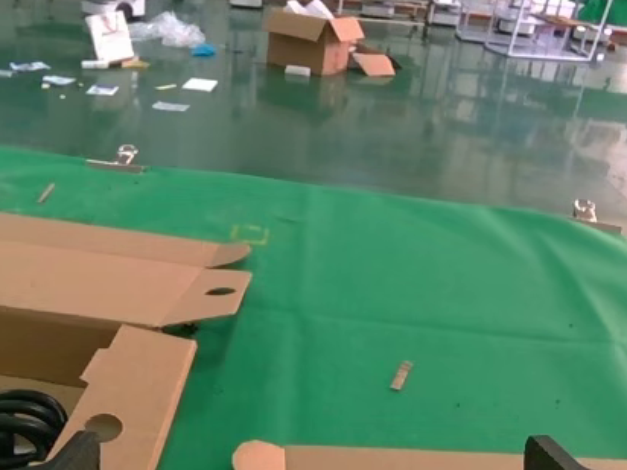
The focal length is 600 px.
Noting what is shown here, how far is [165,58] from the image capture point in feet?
14.21

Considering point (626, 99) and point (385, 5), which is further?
point (385, 5)

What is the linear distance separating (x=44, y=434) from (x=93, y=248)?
0.27 metres

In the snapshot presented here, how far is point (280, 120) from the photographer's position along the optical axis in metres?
3.45

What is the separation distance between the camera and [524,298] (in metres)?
0.58

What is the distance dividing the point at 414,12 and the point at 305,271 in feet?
19.16

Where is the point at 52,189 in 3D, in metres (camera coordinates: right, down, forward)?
(-0.300, -0.052, 0.665)

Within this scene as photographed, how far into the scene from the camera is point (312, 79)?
4181 millimetres

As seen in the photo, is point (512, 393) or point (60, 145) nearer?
point (512, 393)

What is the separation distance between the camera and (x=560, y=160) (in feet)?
10.97

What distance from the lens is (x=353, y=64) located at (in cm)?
459.9

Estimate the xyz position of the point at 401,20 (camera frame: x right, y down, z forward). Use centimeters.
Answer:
(88.0, -216.7, 593.9)

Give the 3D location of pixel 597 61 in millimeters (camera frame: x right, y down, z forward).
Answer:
(2571, -1579, 5443)

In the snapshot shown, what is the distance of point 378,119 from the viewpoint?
3632 millimetres

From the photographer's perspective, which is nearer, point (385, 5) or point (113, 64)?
point (113, 64)

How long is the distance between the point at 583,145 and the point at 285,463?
3.64 meters

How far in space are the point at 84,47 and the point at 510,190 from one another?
325.7 cm

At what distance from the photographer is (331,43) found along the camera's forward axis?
4.14m

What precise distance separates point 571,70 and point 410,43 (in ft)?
4.56

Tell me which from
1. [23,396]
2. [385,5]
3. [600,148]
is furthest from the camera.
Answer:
[385,5]

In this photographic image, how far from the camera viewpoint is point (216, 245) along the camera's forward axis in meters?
0.60

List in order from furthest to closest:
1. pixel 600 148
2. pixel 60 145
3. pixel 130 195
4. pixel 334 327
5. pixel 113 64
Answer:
pixel 113 64 → pixel 600 148 → pixel 60 145 → pixel 130 195 → pixel 334 327

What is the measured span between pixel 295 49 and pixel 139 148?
1.75m
